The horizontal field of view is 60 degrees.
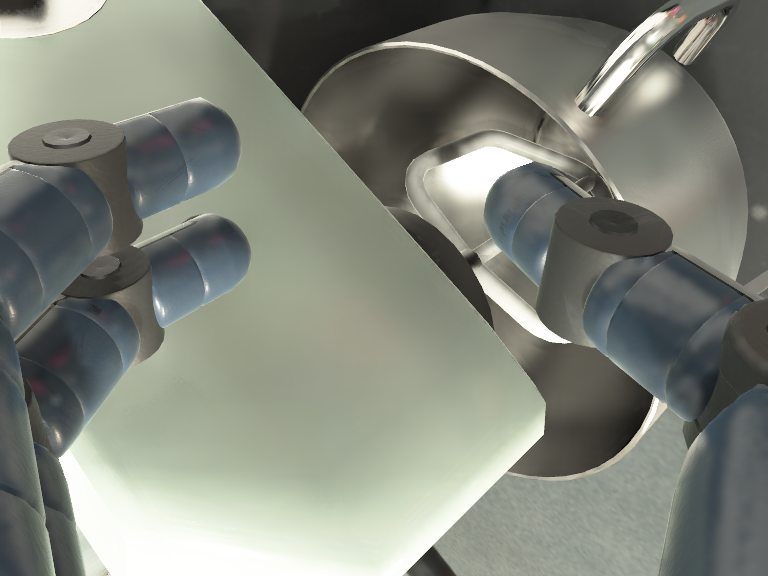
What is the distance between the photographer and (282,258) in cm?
19.1

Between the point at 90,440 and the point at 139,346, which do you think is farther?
the point at 90,440

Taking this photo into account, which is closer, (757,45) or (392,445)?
(392,445)

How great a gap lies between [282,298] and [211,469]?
0.166 feet

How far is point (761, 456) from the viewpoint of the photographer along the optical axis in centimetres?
6.7

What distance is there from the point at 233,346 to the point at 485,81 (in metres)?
0.24

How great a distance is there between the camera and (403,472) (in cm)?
17.1

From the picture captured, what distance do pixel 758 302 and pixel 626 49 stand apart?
0.13 metres

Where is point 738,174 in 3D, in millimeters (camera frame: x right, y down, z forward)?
(140, -45, 261)

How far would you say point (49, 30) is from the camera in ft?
0.68

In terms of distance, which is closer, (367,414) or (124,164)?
(124,164)

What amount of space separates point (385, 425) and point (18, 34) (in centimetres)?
16.1

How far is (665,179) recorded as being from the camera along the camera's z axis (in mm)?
215

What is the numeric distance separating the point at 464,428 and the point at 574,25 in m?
0.16

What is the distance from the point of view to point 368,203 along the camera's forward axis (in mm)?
212

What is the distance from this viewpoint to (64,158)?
9.3cm

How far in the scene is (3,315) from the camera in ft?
0.26

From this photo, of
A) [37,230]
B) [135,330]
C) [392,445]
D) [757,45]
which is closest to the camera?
[37,230]

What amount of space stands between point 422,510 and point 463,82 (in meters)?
0.25

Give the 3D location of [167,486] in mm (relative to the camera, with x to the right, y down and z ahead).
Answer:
(-49, 45, 151)

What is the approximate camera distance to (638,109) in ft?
0.72

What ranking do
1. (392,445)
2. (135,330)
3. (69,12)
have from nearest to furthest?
(135,330) < (392,445) < (69,12)

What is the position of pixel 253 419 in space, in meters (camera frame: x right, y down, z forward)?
(-0.032, 0.033, 0.164)
